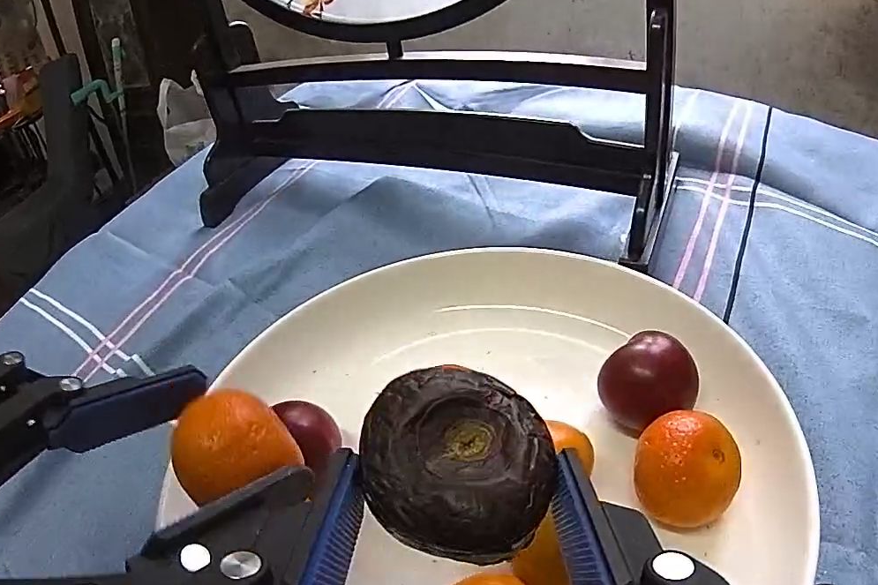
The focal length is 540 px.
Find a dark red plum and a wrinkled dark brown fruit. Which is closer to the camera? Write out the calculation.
Dark red plum: pixel (647, 378), depth ≈ 20.2 cm
Wrinkled dark brown fruit: pixel (457, 467), depth ≈ 10.8 cm
Depths: 10.8 < 20.2
Closer to the camera: wrinkled dark brown fruit
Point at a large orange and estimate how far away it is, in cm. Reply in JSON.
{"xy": [232, 445], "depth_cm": 14.1}
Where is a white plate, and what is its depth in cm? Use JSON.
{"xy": [501, 308], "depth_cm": 27.2}
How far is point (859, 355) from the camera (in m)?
0.233
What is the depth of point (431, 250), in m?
0.346
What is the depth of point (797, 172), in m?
0.349
